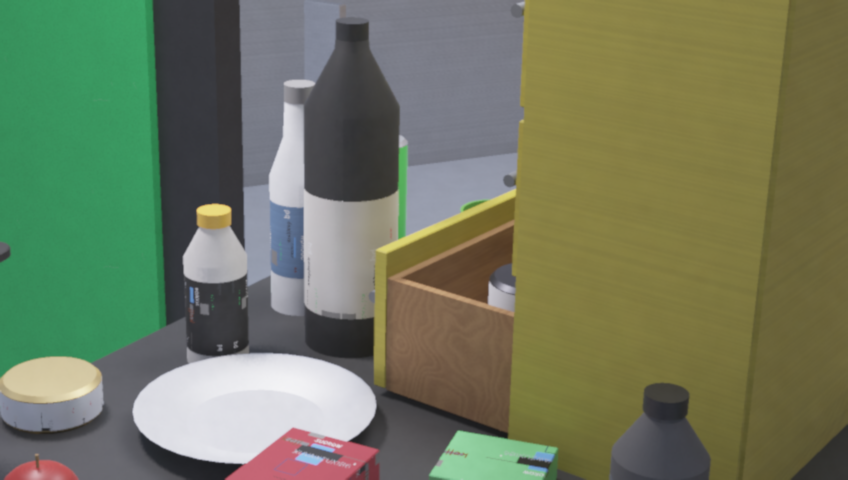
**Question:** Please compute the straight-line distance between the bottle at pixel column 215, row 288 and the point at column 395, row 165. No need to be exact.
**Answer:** ~0.2 metres

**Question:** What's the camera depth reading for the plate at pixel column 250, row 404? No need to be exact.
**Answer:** ~1.3 metres

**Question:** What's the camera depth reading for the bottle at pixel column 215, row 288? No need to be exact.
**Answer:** ~1.3 metres

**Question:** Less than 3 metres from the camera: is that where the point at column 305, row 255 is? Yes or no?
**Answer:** Yes

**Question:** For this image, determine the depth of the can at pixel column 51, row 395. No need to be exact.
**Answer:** ~1.2 metres

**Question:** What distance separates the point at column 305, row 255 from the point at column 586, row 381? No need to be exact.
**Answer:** ~0.3 metres

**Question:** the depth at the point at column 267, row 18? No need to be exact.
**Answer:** ~4.7 metres

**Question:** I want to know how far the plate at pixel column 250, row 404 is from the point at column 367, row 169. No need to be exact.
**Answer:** ~0.2 metres

